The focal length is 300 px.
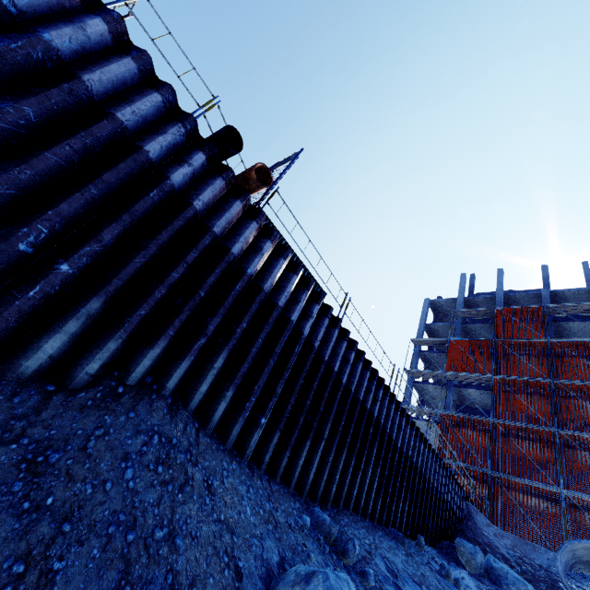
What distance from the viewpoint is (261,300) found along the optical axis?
19.0 ft

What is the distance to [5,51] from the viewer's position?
10.8 ft

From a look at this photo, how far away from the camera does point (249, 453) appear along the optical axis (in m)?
5.25

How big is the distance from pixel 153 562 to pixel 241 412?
258cm

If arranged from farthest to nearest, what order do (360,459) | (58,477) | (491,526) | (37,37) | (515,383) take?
(515,383), (491,526), (360,459), (37,37), (58,477)

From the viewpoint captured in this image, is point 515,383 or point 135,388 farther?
point 515,383

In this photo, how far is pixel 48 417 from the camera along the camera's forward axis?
3035 mm

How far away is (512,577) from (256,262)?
47.0ft

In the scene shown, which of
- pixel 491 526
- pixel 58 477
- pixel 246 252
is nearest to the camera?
pixel 58 477

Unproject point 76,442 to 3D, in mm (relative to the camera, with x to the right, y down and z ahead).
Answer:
(-2230, 1514, 3018)

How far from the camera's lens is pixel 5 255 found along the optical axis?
124 inches

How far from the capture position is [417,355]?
112ft

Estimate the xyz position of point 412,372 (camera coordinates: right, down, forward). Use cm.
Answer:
(1251, 829, 3141)

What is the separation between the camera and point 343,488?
7.27 m

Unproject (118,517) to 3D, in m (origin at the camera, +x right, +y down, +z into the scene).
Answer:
(-1.65, 2.09, 2.76)

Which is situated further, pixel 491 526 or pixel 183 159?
pixel 491 526

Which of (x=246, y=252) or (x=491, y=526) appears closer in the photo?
(x=246, y=252)

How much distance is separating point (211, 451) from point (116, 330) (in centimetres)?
225

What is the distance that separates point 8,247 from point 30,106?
1694mm

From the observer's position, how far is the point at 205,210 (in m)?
5.17

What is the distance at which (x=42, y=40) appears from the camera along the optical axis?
3564 mm

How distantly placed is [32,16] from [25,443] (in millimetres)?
4939

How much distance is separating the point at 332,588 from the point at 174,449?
91.0 inches
